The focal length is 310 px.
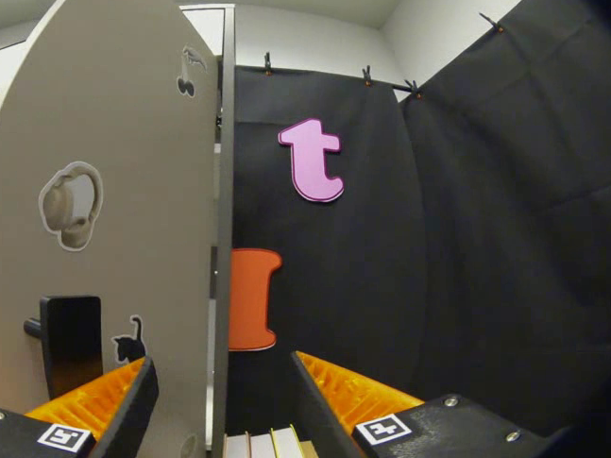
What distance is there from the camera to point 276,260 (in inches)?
30.47

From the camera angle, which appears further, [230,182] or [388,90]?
[388,90]

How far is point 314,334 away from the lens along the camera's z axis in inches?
30.29

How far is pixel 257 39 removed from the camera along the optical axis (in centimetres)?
143.4

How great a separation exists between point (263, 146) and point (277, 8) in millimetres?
1587

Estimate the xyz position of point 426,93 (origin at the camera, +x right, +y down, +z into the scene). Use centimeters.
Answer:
(49.0, -54.0, 96.6)

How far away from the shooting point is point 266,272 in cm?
76.1

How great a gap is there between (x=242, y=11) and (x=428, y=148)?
5.229 ft

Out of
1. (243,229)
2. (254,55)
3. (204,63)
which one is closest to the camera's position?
(204,63)

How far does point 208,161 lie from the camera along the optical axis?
32.0 centimetres

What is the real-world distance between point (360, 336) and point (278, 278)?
306 mm

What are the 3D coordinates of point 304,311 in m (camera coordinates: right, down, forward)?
(0.007, 0.243, 0.774)

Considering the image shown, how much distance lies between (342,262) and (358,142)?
423 mm

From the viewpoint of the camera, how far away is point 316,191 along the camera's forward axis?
2.724 ft

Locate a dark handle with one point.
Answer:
(70,344)

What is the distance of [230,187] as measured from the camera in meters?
0.33

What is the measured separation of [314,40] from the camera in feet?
5.04

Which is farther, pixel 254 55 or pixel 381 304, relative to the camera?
pixel 254 55
